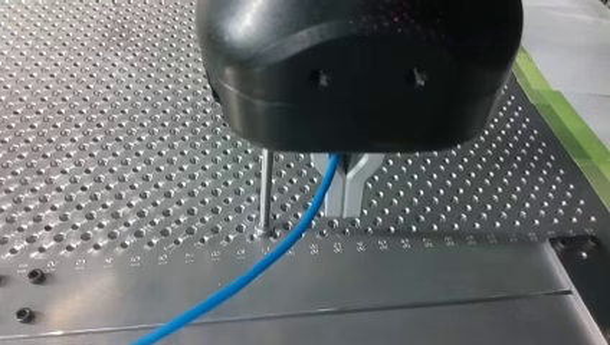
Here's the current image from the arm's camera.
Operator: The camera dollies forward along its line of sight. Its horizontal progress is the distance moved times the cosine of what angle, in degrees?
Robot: 47°
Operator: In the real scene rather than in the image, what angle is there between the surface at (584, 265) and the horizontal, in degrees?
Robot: 1°
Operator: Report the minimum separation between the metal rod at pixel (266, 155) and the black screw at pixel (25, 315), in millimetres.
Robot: 169 mm
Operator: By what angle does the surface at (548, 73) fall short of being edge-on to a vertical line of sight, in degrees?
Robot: 90°
